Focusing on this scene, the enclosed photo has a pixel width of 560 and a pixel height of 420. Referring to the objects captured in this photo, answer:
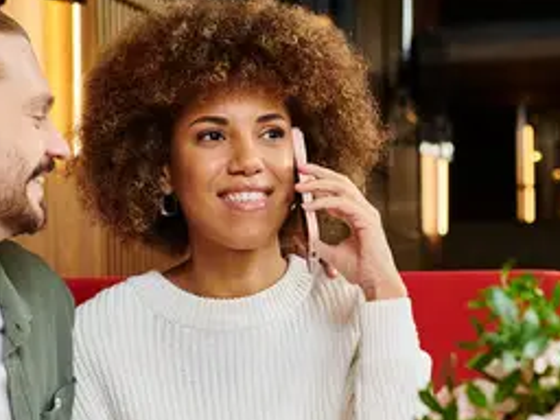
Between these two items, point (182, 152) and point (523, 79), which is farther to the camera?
point (523, 79)

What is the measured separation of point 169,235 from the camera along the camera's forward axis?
7.43 ft

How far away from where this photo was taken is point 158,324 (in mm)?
1971

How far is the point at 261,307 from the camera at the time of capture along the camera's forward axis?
1.97 meters

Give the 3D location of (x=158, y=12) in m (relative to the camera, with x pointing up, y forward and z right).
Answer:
(0.30, 2.20, -0.19)

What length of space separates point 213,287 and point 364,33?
8039 millimetres

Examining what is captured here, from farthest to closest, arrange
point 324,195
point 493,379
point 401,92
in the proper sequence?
point 401,92 → point 324,195 → point 493,379

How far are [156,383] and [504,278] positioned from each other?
850mm

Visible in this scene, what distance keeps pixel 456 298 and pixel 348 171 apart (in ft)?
1.01

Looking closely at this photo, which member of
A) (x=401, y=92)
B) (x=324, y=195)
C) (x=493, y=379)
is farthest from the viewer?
(x=401, y=92)

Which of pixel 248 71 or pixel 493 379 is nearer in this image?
pixel 493 379

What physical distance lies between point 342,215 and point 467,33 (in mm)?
10498

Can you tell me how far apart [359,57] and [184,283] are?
1.58 ft

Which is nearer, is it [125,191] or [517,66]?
[125,191]

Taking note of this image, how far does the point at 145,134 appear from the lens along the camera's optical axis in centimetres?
222

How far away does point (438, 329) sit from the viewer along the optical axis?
2327 mm

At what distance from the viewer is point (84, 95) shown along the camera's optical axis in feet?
7.75

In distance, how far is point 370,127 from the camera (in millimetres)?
2250

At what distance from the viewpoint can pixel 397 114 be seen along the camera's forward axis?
10835 millimetres

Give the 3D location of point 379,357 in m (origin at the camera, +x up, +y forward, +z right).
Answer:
(-0.19, 1.81, 0.13)

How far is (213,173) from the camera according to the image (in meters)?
2.00

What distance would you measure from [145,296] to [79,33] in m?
3.62

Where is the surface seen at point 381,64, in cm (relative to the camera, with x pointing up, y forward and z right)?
(107, 1062, 75)
